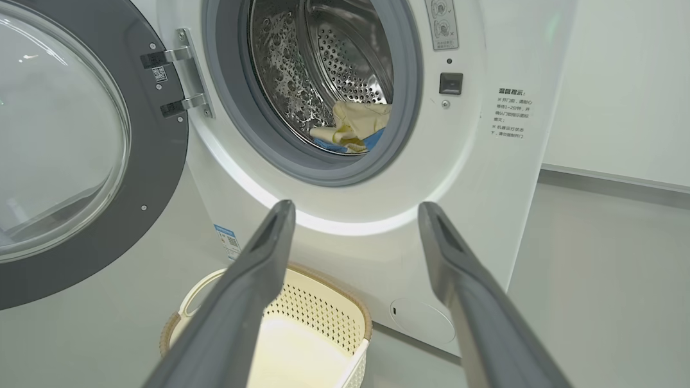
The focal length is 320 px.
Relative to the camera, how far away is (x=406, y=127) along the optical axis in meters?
0.33

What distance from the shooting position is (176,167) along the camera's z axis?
0.46m

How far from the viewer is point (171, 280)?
696 mm

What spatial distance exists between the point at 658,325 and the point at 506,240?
1.487 ft

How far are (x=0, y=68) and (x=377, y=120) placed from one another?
0.46 metres

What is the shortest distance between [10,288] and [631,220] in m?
1.14

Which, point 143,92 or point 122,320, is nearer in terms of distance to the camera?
point 143,92

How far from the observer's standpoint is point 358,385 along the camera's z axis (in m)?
0.43

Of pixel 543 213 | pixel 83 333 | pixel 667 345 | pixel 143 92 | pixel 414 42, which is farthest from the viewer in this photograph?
pixel 543 213

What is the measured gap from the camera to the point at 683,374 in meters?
0.46

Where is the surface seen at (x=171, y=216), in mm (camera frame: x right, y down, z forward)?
(-486, 64, 894)

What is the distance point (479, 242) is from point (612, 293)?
0.45m

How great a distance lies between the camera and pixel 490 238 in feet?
1.12

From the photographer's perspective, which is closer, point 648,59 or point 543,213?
point 648,59

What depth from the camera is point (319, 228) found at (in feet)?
1.57

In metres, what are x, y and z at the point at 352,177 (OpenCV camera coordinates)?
(0.011, -0.021, 0.408)

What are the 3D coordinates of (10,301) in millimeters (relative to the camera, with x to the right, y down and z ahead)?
(-390, 126, 357)

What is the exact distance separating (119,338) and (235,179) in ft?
1.27

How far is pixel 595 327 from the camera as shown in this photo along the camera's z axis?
540mm

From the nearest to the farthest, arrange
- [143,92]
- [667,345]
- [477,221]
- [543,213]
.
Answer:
[477,221] → [143,92] → [667,345] → [543,213]

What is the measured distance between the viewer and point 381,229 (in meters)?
0.42

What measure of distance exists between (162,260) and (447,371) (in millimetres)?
652

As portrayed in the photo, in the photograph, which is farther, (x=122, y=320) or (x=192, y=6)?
(x=122, y=320)
